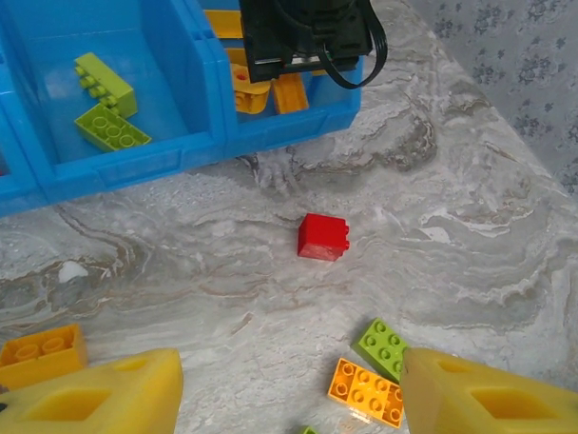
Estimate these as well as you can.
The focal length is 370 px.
approach-axis distance from the jaw tips to the green brick at pixel 381,346 (cm): 18
the orange brick at pixel 41,354 distance (gripper tips) (cm): 24
fingertips to the red brick at pixel 321,236 (cm): 25
the green brick at pixel 381,346 sideways correction (cm): 8 to the right
